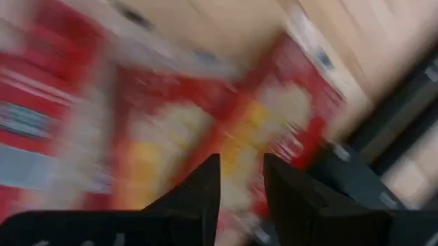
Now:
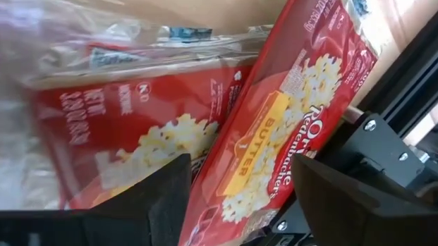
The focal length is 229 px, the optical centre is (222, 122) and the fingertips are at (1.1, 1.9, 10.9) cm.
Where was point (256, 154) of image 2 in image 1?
[241, 149]
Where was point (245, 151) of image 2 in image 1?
[232, 142]
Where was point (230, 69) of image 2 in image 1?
[225, 83]
